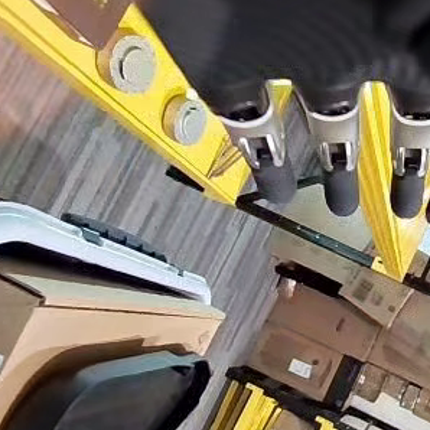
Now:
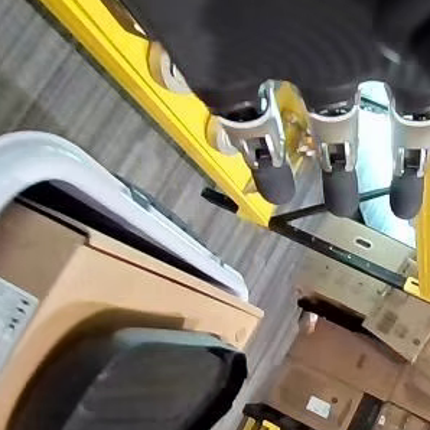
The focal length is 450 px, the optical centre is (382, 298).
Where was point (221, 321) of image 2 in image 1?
[182, 331]
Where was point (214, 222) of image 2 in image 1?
[181, 199]
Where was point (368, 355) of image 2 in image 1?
[347, 319]
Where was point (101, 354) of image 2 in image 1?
[66, 393]
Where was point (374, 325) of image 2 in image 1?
[350, 292]
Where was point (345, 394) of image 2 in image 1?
[325, 356]
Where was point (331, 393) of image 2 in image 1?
[311, 355]
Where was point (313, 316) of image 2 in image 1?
[291, 282]
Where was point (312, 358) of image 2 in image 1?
[292, 322]
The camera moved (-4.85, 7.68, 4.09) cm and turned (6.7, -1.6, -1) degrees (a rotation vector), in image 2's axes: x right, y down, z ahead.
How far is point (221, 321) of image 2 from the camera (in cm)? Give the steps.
Same point in image 1: (182, 331)
Lens distortion: small
With the camera's turn undone = (182, 331) rotated by (-6.7, 1.6, 1) degrees = (193, 380)
Shift in y = 380 − 321 = 59 px
Pixels from centre = 380 − 298 = 82 px
Depth = (focal length × move down − pixels from centre × move ahead) ÷ shift = (450 × 7.68 − 82 × 4.09) ÷ 59 = (3456 − 335.38) ÷ 59 = 3120.62 ÷ 59 = 52.9 cm
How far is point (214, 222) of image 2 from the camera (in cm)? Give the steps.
Same point in image 1: (181, 199)
Lens distortion: small
With the camera's turn undone = (181, 199) rotated by (-6.7, 1.6, 1) degrees = (201, 251)
Shift in y = 251 − 222 = 29 px
Pixels from centre = 251 − 298 = -47 px
Depth = (focal length × move down − pixels from centre × move ahead) ÷ shift = (450 × 7.68 − (-47) × 4.09) ÷ 29 = (3456 − (-192.23)) ÷ 29 = 3648.23 ÷ 29 = 125.8 cm
